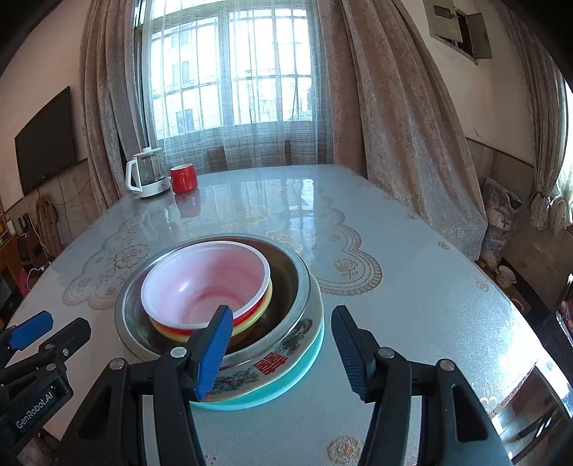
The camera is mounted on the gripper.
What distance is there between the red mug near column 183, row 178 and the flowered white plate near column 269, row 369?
My estimate is 25.7 inches.
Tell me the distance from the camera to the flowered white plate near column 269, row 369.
It's about 5.3 inches away.
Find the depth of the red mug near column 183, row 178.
24.6 inches from the camera.
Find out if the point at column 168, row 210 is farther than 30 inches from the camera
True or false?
False
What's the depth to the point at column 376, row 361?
That's 2.8 inches.
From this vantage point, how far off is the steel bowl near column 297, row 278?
Depth: 7.1 inches.
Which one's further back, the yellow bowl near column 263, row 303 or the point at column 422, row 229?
The point at column 422, row 229 is further.
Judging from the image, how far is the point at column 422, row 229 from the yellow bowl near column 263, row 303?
Approximately 15.6 inches.
